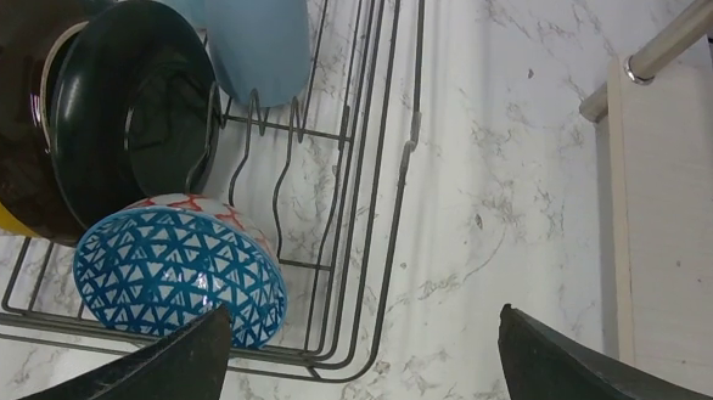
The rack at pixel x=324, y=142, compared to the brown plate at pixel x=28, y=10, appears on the right side in the image.
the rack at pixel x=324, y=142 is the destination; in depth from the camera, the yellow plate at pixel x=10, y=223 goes farther
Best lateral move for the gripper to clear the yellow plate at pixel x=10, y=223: right.
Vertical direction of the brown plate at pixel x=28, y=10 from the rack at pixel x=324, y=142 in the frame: up
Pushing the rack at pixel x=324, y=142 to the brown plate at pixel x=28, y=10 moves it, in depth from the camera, closer
